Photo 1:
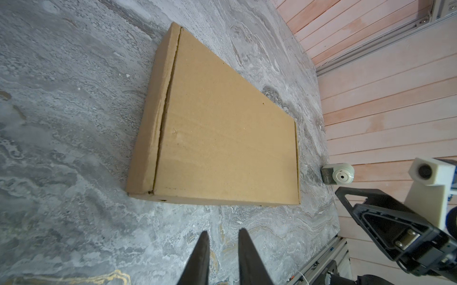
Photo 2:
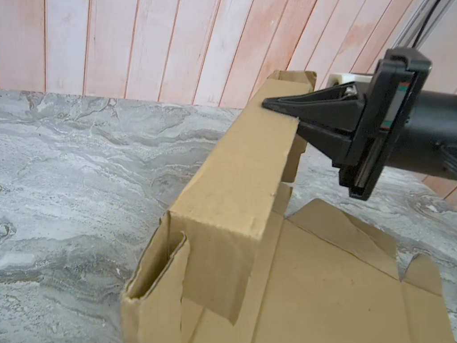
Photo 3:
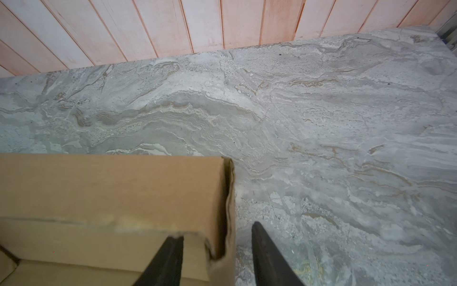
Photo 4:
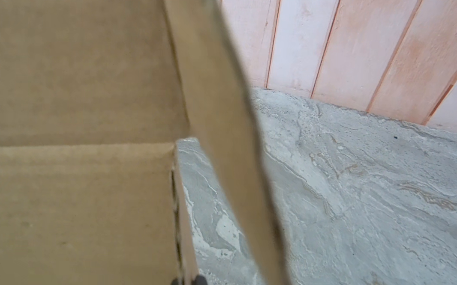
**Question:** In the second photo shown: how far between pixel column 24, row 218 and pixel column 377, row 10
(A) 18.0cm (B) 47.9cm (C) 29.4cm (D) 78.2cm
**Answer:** D

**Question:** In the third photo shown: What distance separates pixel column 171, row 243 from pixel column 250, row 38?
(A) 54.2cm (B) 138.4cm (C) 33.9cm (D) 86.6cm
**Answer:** C

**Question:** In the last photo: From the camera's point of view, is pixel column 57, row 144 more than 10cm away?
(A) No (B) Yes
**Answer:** A

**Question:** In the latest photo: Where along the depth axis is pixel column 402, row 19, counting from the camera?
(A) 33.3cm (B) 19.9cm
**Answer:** A

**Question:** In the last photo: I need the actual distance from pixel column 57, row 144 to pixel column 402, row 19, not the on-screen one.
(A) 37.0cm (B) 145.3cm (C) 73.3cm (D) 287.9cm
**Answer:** A

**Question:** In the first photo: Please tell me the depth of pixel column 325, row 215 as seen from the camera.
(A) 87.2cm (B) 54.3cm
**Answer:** B

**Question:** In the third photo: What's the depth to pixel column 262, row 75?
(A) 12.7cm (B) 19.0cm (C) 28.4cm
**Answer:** C

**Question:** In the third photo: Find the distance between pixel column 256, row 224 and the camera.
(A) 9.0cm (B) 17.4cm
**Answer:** A

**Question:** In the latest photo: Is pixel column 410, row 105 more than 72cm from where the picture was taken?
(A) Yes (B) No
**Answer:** B

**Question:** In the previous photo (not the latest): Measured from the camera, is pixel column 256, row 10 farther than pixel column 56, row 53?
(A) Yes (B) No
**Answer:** B

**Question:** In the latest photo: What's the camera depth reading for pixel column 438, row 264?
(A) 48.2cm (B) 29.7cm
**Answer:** B

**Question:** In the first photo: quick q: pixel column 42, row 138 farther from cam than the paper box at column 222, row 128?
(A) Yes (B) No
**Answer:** B

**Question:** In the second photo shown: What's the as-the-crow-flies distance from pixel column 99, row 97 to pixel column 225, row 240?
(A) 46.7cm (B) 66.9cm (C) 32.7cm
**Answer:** A

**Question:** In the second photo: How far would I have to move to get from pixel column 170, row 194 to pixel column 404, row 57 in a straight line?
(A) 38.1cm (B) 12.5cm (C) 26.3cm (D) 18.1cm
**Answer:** C

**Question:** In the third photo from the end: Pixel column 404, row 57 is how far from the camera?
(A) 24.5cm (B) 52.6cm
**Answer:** A

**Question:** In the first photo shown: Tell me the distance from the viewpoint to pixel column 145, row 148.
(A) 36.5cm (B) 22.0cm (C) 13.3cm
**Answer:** C

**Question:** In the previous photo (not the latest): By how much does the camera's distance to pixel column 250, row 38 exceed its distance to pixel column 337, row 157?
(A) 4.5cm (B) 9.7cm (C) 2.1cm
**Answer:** B

